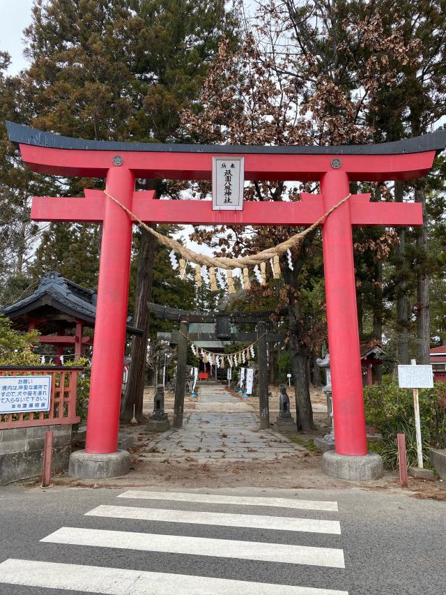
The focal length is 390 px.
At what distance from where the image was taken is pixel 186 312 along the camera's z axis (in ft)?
46.4

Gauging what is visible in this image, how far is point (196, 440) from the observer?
10.4 m

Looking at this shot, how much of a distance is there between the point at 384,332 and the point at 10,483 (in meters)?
28.2

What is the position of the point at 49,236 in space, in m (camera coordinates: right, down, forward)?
(-10.07, -3.51, 22.69)

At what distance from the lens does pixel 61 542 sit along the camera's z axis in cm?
356

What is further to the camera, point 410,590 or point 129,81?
point 129,81

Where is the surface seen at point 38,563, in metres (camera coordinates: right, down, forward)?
(-1.46, 2.11, 3.11)

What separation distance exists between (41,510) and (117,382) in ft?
7.29

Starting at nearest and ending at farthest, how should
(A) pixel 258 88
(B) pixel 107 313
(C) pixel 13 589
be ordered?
(C) pixel 13 589, (B) pixel 107 313, (A) pixel 258 88

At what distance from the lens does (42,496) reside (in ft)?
16.7

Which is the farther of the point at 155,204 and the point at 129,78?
the point at 129,78

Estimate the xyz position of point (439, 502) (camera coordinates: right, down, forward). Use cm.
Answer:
(270, 256, 489)

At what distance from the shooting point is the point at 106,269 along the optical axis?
6617 millimetres

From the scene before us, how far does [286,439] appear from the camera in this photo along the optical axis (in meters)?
10.6

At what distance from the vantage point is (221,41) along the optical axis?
432 inches

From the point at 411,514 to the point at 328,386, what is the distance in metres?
7.44

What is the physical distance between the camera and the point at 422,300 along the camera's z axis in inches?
481

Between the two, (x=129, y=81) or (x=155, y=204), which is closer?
(x=155, y=204)

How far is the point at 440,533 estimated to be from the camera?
384 centimetres

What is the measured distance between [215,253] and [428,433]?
7533 millimetres

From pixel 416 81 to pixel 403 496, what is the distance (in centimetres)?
1120

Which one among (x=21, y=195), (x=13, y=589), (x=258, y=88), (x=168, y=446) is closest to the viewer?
(x=13, y=589)

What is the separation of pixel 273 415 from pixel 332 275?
12.0 m
